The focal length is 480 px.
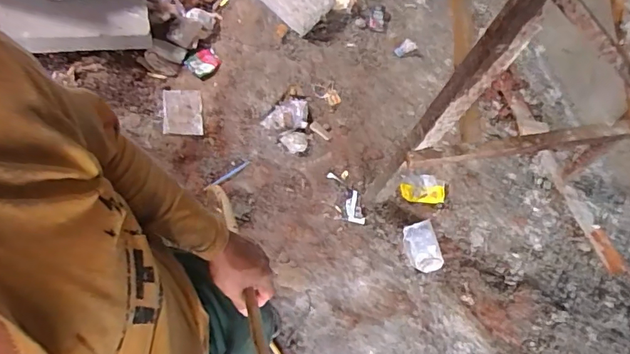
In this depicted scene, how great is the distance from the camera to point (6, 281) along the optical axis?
0.734 ft

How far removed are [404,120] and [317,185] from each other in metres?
0.380

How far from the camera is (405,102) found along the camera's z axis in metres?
1.647

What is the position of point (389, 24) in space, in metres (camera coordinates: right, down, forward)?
(0.275, -0.562, 1.748)

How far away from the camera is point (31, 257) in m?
0.239

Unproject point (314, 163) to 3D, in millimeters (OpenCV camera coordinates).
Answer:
(-3, -43, 1535)

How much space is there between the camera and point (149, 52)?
1584 millimetres

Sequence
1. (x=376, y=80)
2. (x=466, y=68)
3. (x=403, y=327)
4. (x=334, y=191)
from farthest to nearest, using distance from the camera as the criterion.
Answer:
1. (x=376, y=80)
2. (x=334, y=191)
3. (x=403, y=327)
4. (x=466, y=68)

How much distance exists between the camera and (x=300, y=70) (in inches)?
65.74

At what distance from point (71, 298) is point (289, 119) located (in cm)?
134.1

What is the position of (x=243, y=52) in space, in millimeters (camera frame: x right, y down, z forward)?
(-251, -437, 1666)

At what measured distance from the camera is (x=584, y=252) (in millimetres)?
1480

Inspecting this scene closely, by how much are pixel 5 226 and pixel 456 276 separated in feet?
4.512

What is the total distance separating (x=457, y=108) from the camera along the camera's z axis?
99.4cm

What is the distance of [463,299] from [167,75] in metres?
1.179

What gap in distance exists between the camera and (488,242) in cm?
146.7

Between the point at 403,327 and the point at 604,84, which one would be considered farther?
the point at 604,84

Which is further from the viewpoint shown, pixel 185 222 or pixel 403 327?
pixel 403 327

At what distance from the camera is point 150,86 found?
5.084 ft

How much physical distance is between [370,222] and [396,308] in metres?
0.263

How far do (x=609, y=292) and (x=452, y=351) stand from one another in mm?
530

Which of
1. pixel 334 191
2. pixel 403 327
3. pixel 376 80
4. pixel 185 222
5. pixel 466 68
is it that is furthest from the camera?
pixel 376 80

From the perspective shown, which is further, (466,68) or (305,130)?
(305,130)
